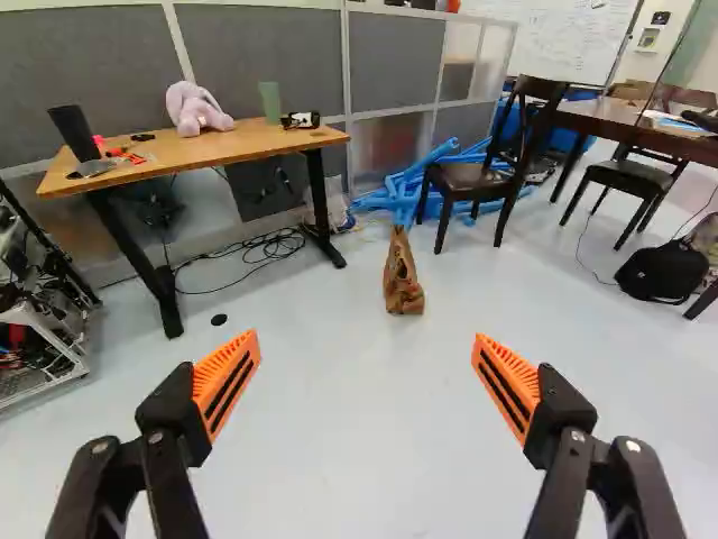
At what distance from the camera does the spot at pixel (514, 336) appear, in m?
1.231 m.

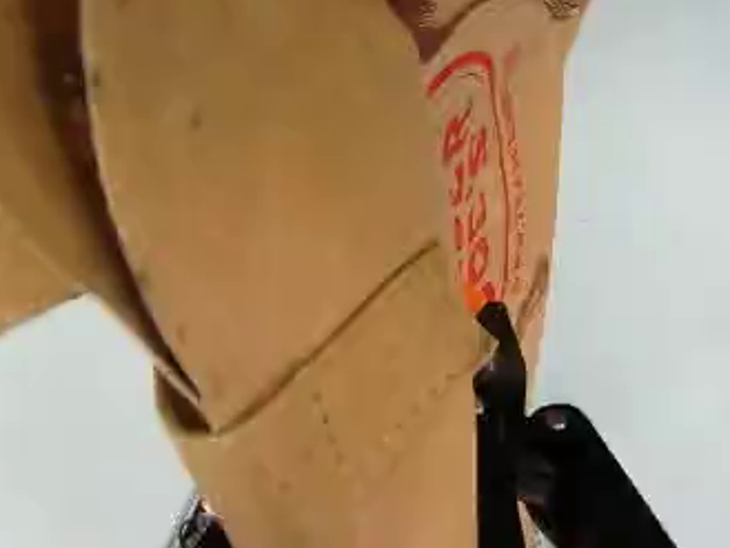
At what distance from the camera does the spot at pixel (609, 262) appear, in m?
1.067 m.

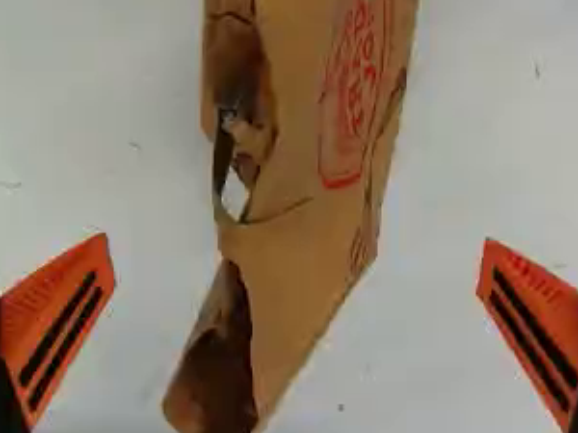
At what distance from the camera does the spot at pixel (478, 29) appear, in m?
0.437 m.

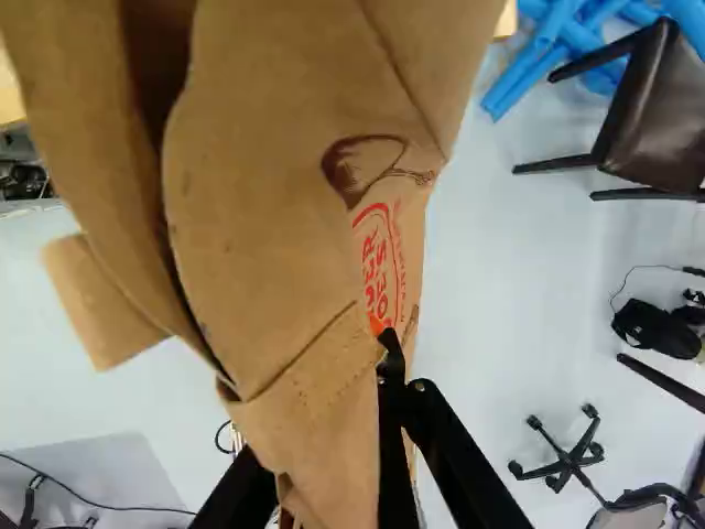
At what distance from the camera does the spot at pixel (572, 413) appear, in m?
1.580 m.

